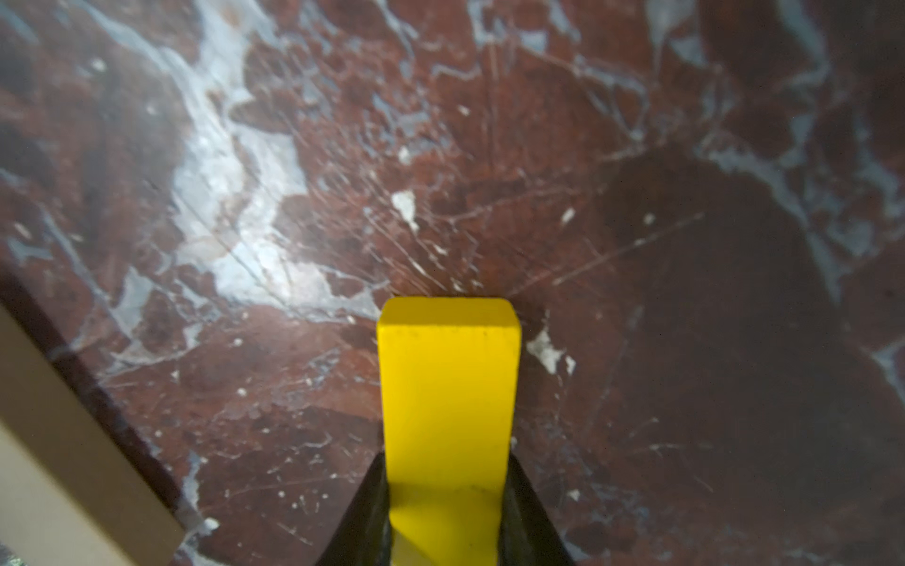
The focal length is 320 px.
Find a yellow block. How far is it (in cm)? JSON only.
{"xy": [448, 343], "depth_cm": 6.6}
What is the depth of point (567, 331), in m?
0.082
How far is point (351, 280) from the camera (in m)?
0.077
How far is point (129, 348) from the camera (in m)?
0.082
